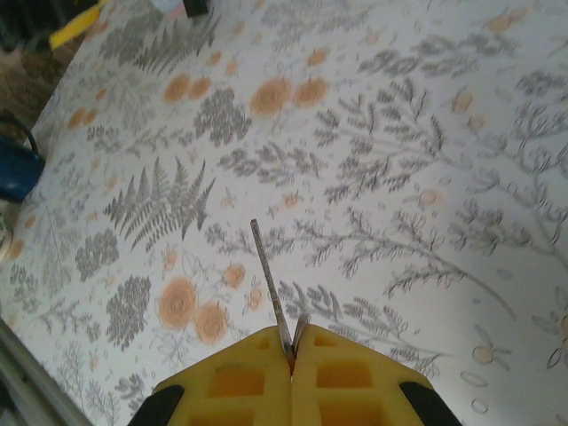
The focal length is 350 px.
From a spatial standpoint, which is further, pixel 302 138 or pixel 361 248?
pixel 302 138

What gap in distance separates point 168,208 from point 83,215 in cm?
14.3

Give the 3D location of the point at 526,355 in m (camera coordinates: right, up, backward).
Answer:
(0.111, -0.066, -0.159)

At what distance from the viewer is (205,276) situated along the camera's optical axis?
0.273 metres

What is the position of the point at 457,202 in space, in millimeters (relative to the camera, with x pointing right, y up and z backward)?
(99, 6, -199)

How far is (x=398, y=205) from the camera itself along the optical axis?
21.7cm

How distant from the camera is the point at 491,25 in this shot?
0.230 m

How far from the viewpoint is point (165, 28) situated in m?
0.475

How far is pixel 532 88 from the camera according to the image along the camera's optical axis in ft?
0.662

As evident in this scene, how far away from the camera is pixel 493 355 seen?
0.165m

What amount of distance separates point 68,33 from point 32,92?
0.386m

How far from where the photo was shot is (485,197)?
0.631 ft

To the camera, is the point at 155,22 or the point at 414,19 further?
the point at 155,22

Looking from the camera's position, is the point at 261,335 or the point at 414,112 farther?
the point at 414,112

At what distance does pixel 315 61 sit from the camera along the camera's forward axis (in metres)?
0.301

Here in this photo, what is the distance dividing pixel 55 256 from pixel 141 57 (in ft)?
0.943

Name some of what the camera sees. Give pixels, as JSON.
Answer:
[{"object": "thin silver key", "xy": [268, 284]}]

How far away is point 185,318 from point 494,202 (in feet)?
0.742
